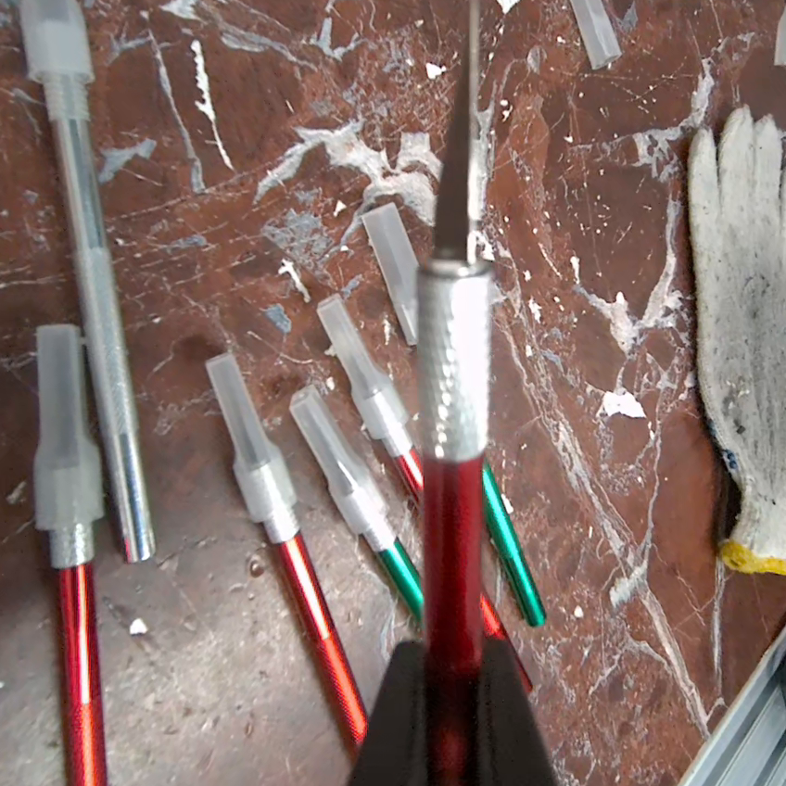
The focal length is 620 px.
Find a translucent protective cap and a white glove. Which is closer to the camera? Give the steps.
Translucent protective cap: pixel (346, 470), depth ≈ 17.1 cm
White glove: pixel (766, 338), depth ≈ 32.7 cm
Compare the depths: 17.1 < 32.7
Answer: translucent protective cap
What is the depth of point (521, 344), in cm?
22.9
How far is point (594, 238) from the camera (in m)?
0.26
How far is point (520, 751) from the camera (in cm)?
7.2
